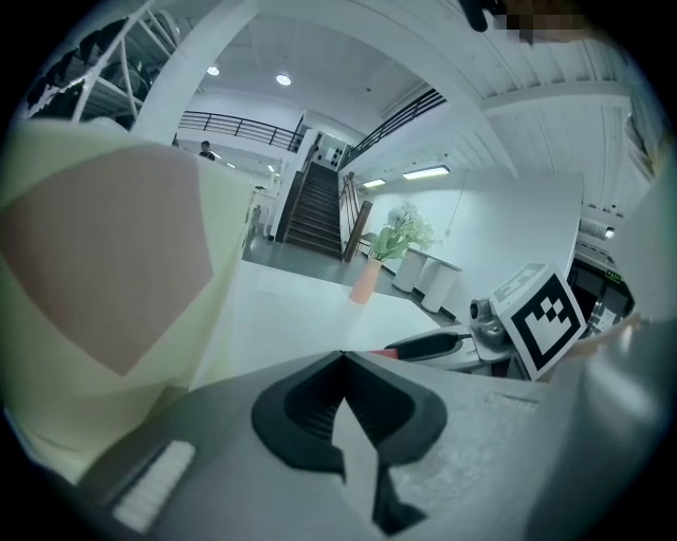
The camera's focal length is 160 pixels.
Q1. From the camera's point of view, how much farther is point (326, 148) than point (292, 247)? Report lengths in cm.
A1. 244 centimetres

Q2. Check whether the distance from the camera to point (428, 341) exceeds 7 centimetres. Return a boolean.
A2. true

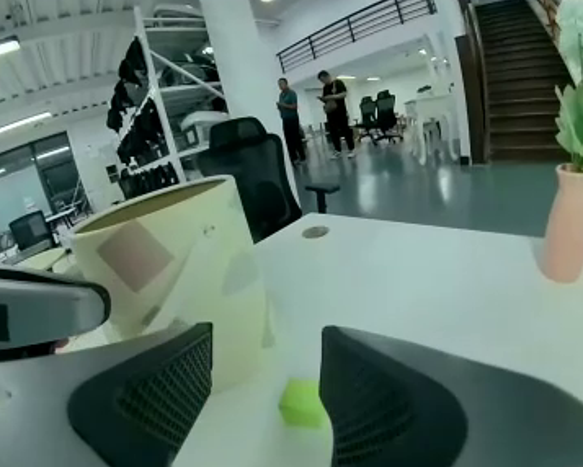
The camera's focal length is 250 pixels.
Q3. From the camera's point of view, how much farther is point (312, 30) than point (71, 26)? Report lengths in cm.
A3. 382 centimetres

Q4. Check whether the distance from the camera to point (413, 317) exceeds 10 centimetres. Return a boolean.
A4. true

